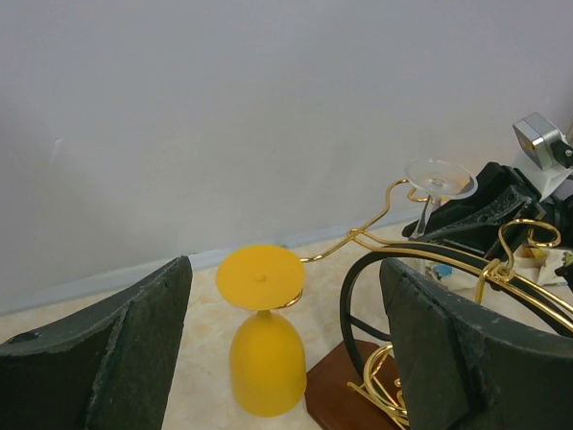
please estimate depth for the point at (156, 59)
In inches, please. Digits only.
17.7
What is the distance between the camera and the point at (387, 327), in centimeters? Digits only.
56.5
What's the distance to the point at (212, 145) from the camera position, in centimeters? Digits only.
54.8
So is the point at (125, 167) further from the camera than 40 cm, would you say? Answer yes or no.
yes
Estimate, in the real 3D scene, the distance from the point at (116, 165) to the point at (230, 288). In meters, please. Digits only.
0.312
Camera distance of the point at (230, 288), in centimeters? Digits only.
30.6
